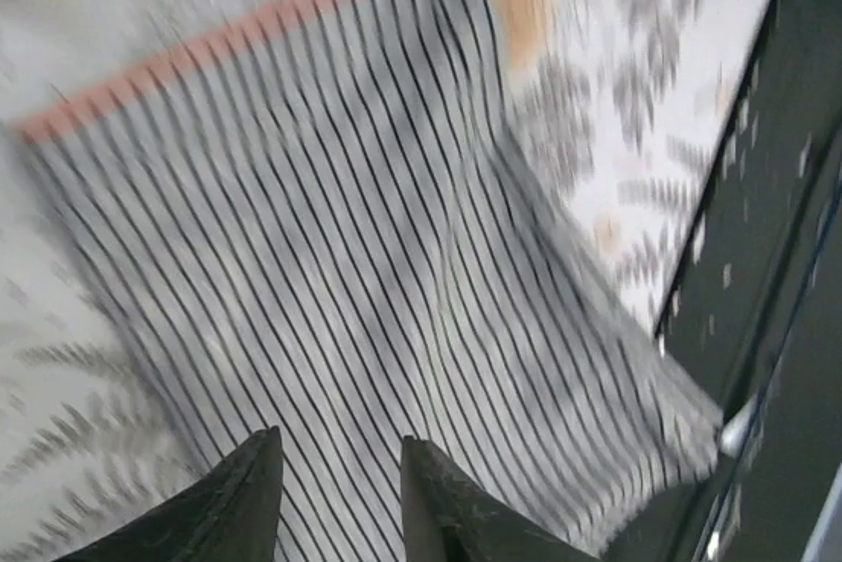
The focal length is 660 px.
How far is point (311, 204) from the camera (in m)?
0.231
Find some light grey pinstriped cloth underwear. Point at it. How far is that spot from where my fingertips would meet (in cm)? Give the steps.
Where the fingertips would meet: at (340, 455), depth ≈ 14.9 cm
Light grey pinstriped cloth underwear: at (349, 285), depth ≈ 24.0 cm
Forward = object depth - fingertip depth = 24.0 - 14.9 = 9.1 cm
Right of the fingertips ≈ 0.2 cm
Down from the fingertips ≈ -5.0 cm
Distance = √(forward² + right² + down²) = √(9.1² + 0.2² + (-5.0)²) = 10.4 cm
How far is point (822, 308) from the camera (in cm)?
29.0
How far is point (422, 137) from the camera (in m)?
0.236
